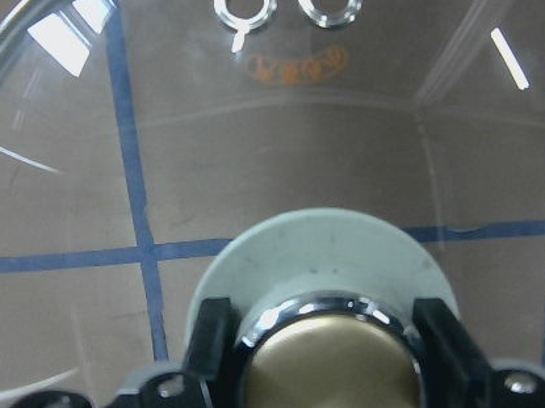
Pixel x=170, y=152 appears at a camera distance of 35.1 cm.
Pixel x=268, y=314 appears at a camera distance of 13.5 cm.
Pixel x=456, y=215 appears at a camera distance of 35.6 cm.
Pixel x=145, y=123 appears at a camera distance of 34.3 cm.
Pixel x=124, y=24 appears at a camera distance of 30.1 cm.
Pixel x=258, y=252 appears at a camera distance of 15.3 cm.
